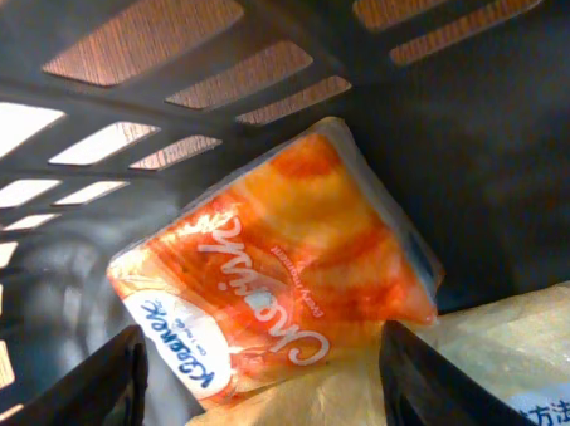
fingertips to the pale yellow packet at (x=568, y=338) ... 0.060 m
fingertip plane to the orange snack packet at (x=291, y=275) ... 0.006 m
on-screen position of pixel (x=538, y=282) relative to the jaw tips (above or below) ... above
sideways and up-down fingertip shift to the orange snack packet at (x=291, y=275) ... 0.007 m to the right; 0.016 m up
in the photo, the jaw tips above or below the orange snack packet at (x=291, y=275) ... below
